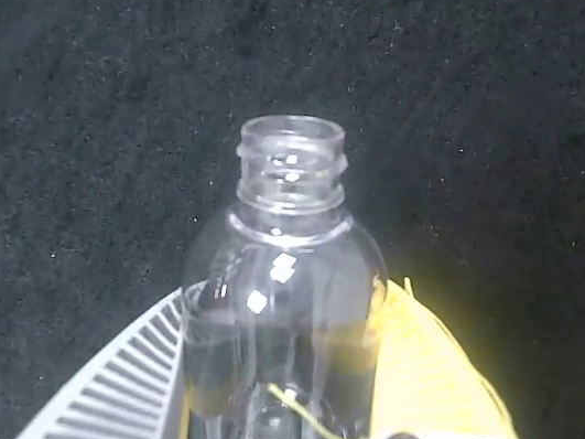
Checking: how far is the point at (215, 146) from my camera right now (inches)?
=> 7 inches
Please tell me the depth of the point at (22, 124) as seen from the camera. (in inches)
=> 6 inches
The point at (9, 425) — depth (inches)?
=> 6 inches
how far between the point at (199, 220) and the point at (22, 124)
(in inches)
=> 3 inches
Give me the range from the camera to the point at (71, 192). (in inches)
=> 6 inches
Need depth of the point at (199, 220) from the camera. (in inches)
=> 7 inches
